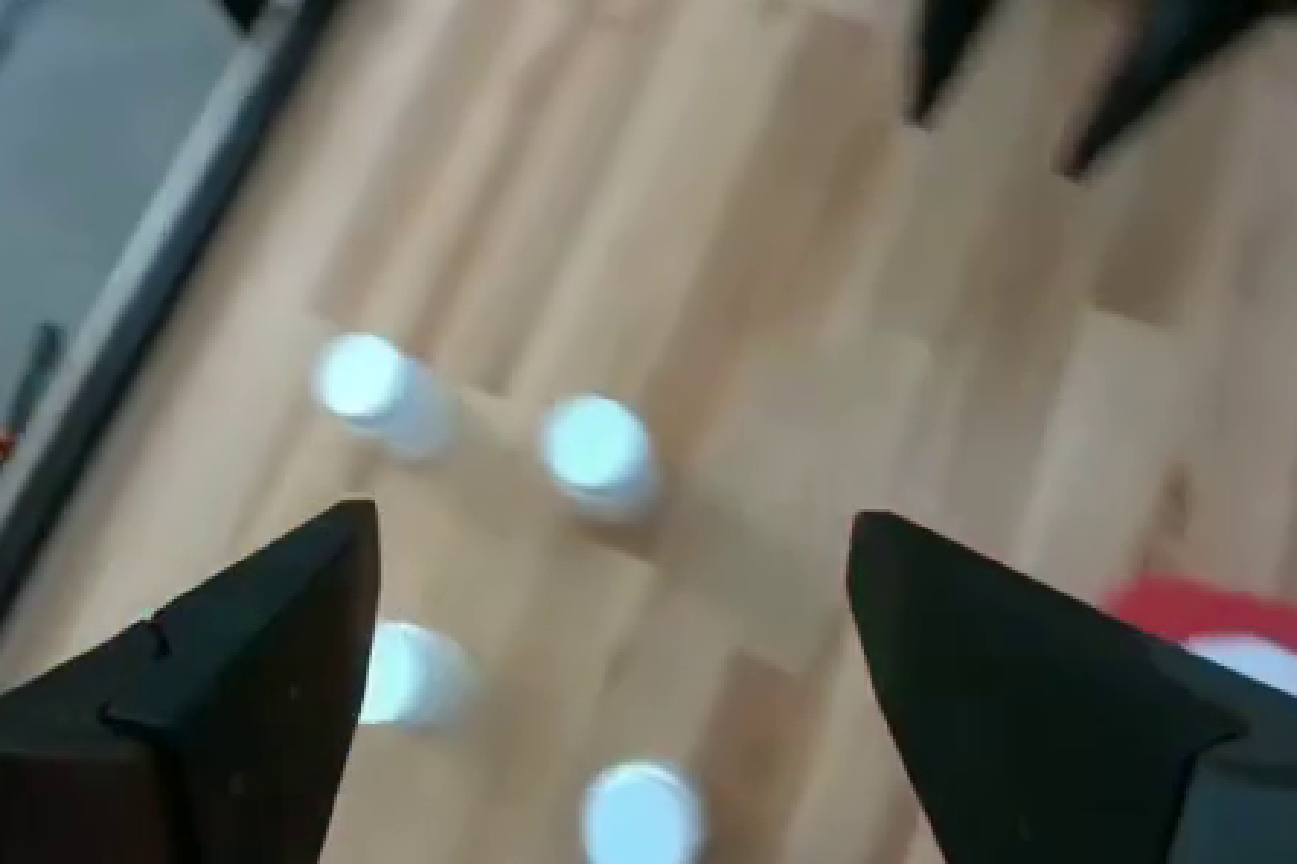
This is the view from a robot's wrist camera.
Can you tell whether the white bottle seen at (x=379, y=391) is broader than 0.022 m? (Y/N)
Y.
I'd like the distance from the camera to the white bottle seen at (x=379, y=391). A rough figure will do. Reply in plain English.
0.38 m, roughly.
